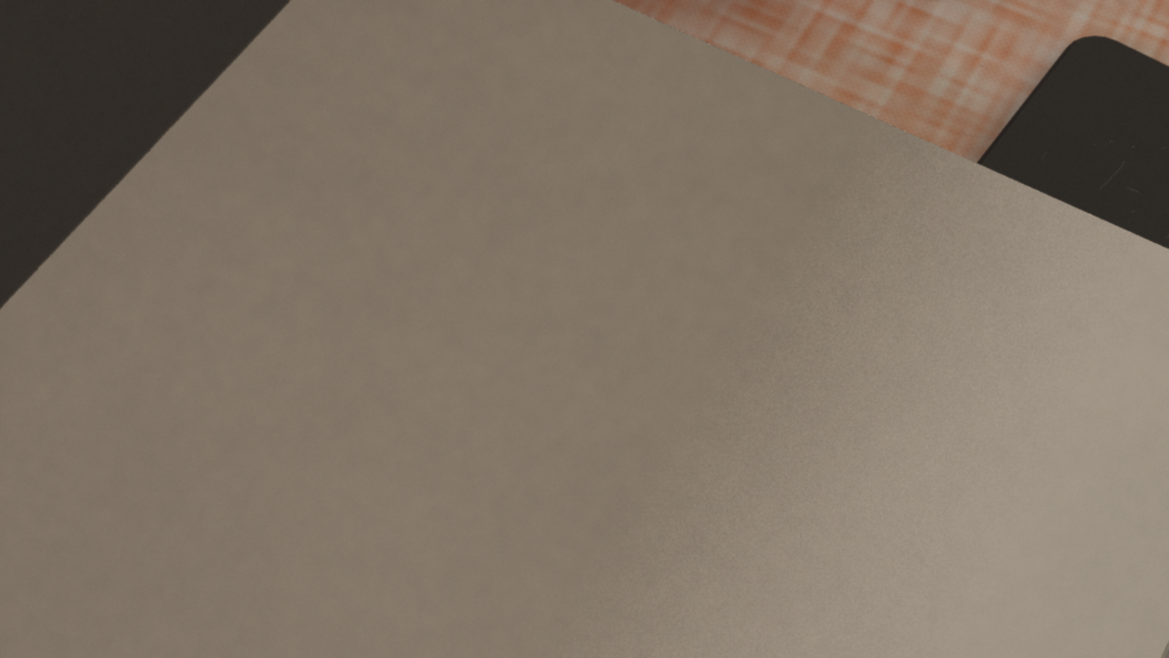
Prompt: Give an estimate of the distance between the spot at pixel x=274, y=397 and the spot at pixel x=127, y=455.
A. 2.1 centimeters
B. 3.3 centimeters
Response: B.

Prompt: What's the distance between the spot at pixel x=849, y=310 and the spot at pixel x=868, y=99?
A. 5.5 centimeters
B. 2.7 centimeters
C. 11.4 centimeters
D. 23.6 centimeters
Response: C.

Prompt: distance camera the spot at pixel x=849, y=310
A. 19.6 centimeters
B. 39.2 centimeters
Response: B.

